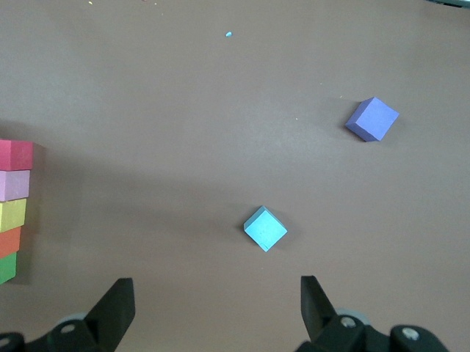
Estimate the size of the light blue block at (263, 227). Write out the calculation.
Physical size ≈ 7.0 cm
Edges: (252, 216), (277, 241)
Apparent size = √((277 − 252)² + (241 − 216)²) = 35 px
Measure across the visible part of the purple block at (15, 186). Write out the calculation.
Physical size ≈ 5.9 cm
Edges: (15, 171), (15, 199)
Apparent size = 199 − 171 = 28 px
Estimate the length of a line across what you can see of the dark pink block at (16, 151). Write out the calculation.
Physical size ≈ 5.7 cm
Edges: (16, 141), (16, 169)
Apparent size = 169 − 141 = 28 px
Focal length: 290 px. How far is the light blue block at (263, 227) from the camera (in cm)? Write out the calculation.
Distance from the camera = focal length × physical size ÷ apparent size = 290 × 7.0 ÷ 35 = 58.0 cm
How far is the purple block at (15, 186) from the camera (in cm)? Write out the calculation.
Distance from the camera = focal length × physical size ÷ apparent size = 290 × 5.9 ÷ 28 = 61.1 cm
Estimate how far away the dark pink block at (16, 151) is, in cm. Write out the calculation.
Distance from the camera = focal length × physical size ÷ apparent size = 290 × 5.7 ÷ 28 = 59.0 cm
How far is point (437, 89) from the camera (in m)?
0.584
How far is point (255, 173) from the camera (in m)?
0.602
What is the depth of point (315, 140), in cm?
59.5
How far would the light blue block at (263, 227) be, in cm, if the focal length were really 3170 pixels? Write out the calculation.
Distance from the camera = focal length × physical size ÷ apparent size = 3170 × 7.0 ÷ 35 = 634.0 cm
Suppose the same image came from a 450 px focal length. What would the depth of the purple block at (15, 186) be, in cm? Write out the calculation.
Distance from the camera = focal length × physical size ÷ apparent size = 450 × 5.9 ÷ 28 = 94.8 cm
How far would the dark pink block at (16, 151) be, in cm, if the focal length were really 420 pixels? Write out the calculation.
Distance from the camera = focal length × physical size ÷ apparent size = 420 × 5.7 ÷ 28 = 85.5 cm
